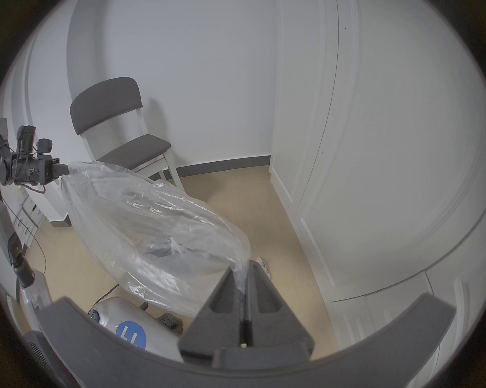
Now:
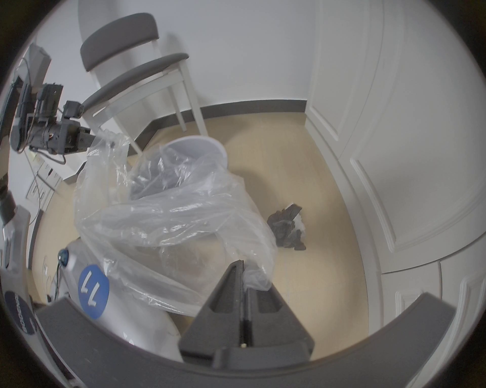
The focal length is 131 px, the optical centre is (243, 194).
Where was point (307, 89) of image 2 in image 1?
[270, 147]
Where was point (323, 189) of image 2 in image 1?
[284, 240]
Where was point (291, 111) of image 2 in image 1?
[259, 165]
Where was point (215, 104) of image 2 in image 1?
[193, 164]
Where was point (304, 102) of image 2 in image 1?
[269, 158]
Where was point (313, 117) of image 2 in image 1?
[274, 177]
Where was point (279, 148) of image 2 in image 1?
[248, 206]
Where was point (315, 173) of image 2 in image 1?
[277, 226]
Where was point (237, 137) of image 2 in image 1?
[214, 197]
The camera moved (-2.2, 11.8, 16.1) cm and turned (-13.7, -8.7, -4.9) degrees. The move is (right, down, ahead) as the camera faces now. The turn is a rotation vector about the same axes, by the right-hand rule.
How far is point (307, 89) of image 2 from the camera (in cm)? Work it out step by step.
Match in image 1: (270, 147)
Lens distortion: too large to triangulate
Depth ≈ 65.8 cm
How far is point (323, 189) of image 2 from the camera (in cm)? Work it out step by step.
Match in image 1: (284, 240)
Lens distortion: too large to triangulate
Depth ≈ 45.5 cm
